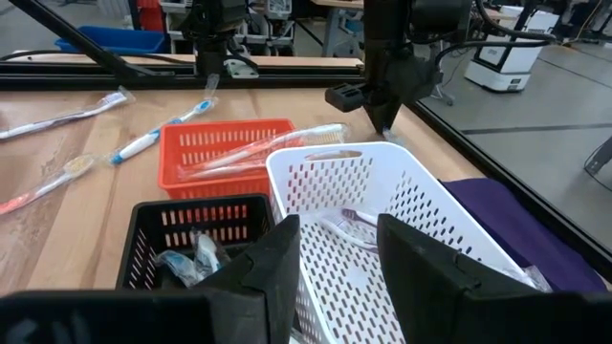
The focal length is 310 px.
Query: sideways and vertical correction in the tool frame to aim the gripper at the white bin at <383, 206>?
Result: The gripper should go 7.5 centimetres right and 10.2 centimetres down.
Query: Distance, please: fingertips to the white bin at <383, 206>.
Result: I estimate 25.1 centimetres.
